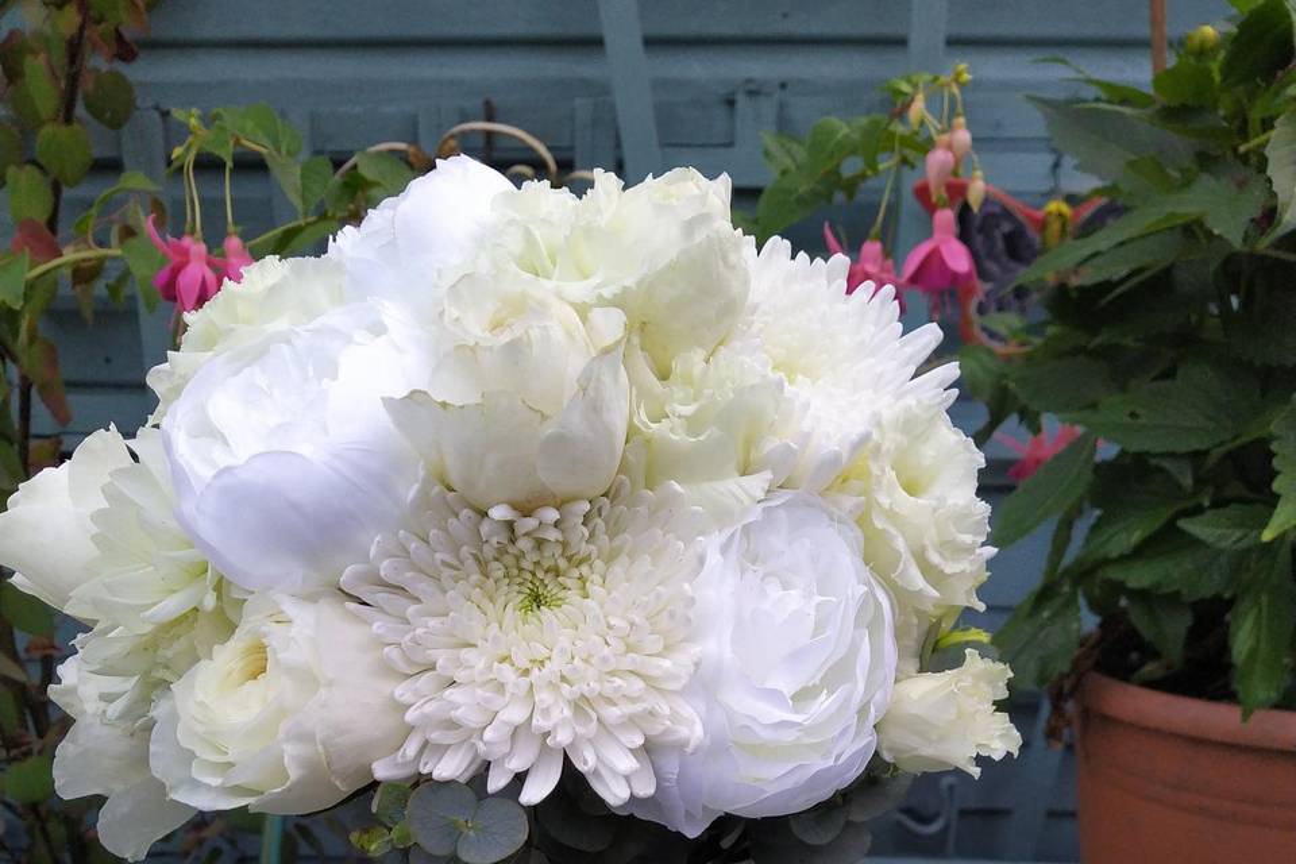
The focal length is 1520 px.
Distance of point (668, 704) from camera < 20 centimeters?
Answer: no
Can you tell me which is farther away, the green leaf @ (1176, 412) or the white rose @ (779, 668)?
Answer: the green leaf
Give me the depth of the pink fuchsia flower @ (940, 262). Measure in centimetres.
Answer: 73.1 centimeters
